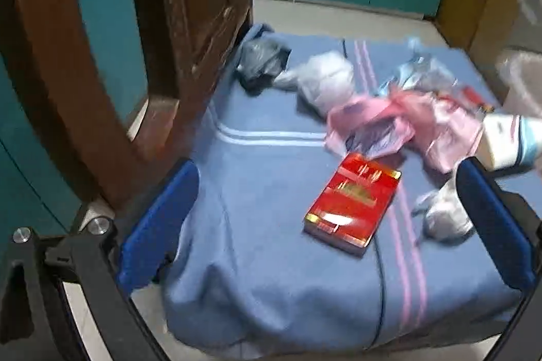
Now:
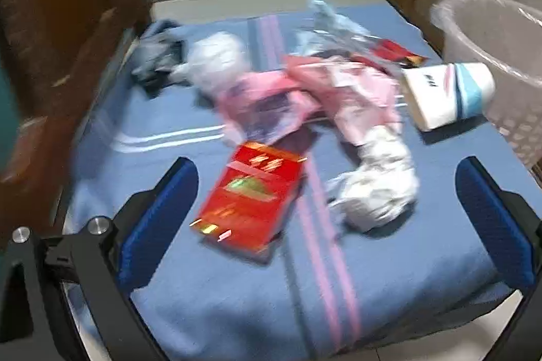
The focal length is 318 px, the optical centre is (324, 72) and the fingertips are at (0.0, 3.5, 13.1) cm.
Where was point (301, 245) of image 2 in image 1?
[389, 245]
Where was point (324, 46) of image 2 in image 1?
[420, 82]
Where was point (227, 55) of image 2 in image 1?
[342, 75]
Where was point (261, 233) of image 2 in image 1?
[364, 231]
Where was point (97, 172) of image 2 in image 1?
[205, 157]
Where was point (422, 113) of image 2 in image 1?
[492, 154]
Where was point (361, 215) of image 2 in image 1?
[446, 226]
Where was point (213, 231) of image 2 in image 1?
[322, 225]
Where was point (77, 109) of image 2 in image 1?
[200, 96]
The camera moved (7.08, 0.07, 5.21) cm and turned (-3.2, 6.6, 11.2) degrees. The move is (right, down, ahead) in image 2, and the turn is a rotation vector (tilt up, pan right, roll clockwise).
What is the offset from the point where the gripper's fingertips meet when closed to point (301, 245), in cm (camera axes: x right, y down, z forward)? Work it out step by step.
In image 1: (389, 245)
Lens distortion: too large to triangulate
Estimated depth ≈ 20.3 cm
Right of the camera ≈ -1.6 cm
Down from the camera ≈ 12.4 cm
Offset = (right, down, depth) − fingertips = (-1.6, 12.4, 20.3) − (0.0, 3.5, 13.1) = (-1.6, 8.9, 7.2) cm
Between the fingers? no
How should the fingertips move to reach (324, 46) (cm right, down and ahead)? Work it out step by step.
In image 1: (420, 82)
Lens distortion: small
Corrected for the turn = (420, 82) rotated by (3.2, -6.6, -11.2) degrees = (380, 49)
Shift in x = 380 − 324 = 56 px
Pixels from centre = 380 − 324 = 56 px
Depth = (focal length × move right − pixels from centre × move ahead) / shift = (318 × 7.08 − 56 × 5.21) / 56 = (2251.44 − 291.76) / 56 = 1959.68 / 56 = 35.0 cm
Right of the camera = (x − centre x) × depth / focal length = (324 − 324) × 35.0 / 318 = 0.0 cm
Down from the camera = (y − centre y) × depth / focal length = (46 − 72) × 35.0 / 318 = -2.9 cm
Offset = (right, down, depth) − fingertips = (0.0, -2.9, 35.0) − (0.0, 3.5, 13.1) = (0.0, -6.4, 21.9) cm
Between the fingers? no
